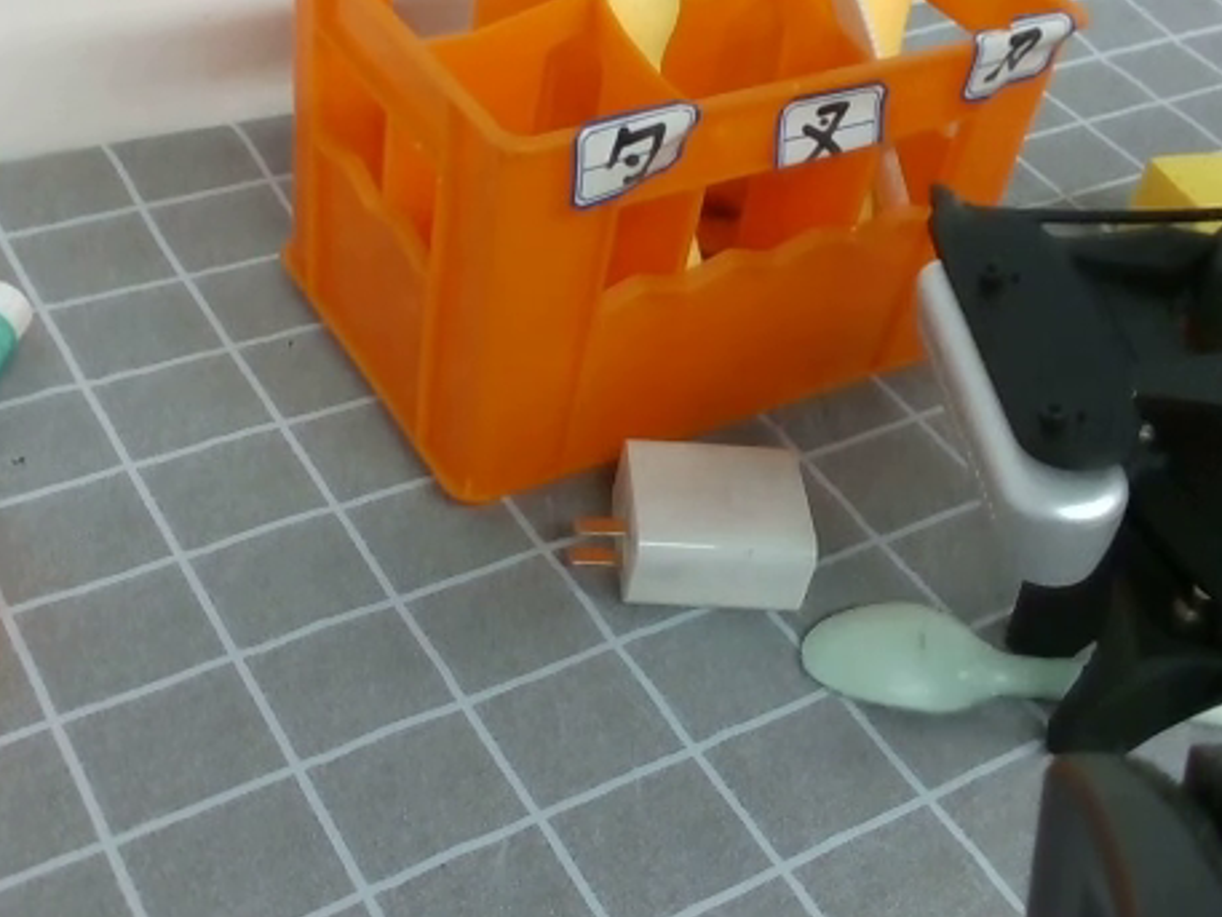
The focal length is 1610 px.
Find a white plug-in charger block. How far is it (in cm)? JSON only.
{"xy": [712, 528], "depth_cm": 46.5}
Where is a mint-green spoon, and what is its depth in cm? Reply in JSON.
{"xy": [891, 653], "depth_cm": 46.7}
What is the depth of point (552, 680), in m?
0.451
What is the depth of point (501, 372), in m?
0.464
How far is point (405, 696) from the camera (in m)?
0.441
